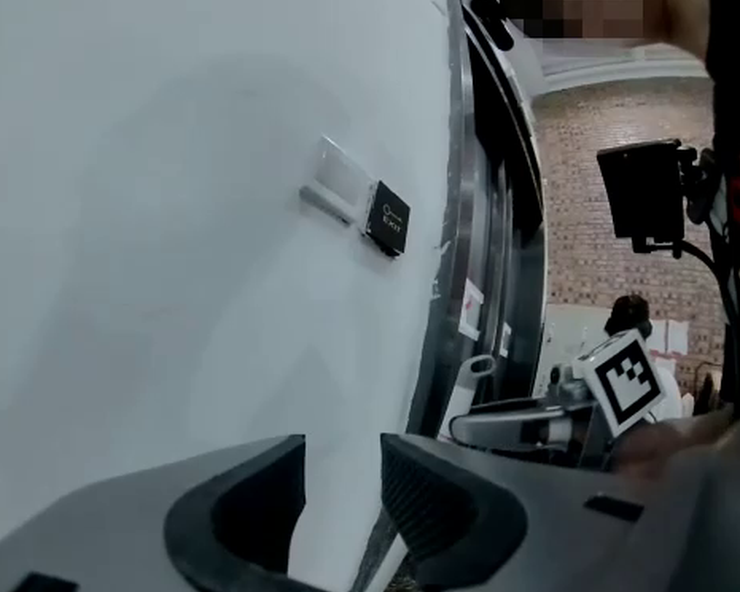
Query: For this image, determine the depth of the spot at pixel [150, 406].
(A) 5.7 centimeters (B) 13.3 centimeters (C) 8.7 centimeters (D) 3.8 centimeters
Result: (B) 13.3 centimeters
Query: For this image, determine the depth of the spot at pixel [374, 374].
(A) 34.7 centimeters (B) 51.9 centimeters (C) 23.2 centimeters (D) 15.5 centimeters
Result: (A) 34.7 centimeters
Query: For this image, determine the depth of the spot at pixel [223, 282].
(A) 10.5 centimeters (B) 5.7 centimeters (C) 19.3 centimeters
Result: (C) 19.3 centimeters
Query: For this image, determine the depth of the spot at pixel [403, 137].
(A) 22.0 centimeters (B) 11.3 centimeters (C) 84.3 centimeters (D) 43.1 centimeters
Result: (D) 43.1 centimeters
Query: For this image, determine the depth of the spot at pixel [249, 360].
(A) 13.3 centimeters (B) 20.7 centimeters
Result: (B) 20.7 centimeters
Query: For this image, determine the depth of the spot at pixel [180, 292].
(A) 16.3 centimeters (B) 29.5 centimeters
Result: (A) 16.3 centimeters
